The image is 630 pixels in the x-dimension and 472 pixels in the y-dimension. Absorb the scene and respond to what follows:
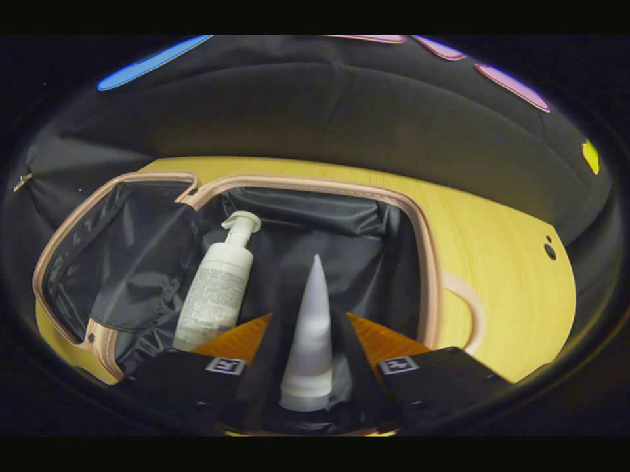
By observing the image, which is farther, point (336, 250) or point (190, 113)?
point (190, 113)

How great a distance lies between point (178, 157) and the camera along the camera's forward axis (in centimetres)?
35.4

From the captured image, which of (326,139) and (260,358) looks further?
(326,139)

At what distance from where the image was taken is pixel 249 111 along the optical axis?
0.901ft

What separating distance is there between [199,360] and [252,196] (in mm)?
201

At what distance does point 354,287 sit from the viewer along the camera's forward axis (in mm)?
189

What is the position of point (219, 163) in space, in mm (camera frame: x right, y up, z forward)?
(-166, 146, 321)

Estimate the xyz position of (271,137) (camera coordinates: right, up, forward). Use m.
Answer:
(-0.076, 0.200, 0.329)

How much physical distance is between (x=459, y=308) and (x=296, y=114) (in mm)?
368

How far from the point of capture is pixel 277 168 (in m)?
0.310

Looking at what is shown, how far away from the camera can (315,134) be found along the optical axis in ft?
1.040

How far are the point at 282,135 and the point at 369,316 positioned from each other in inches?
13.27

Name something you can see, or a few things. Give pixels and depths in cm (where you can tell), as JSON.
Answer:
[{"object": "suitcase", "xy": [424, 262]}, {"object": "pale grey tube", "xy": [309, 366], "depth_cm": 10.3}, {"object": "pink handle", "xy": [480, 319]}]

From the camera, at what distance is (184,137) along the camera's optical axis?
0.309 m

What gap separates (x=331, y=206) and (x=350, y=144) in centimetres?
18.0

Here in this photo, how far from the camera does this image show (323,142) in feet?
1.086

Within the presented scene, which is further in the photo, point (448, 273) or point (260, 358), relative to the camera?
point (448, 273)

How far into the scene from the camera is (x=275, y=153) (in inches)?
14.30
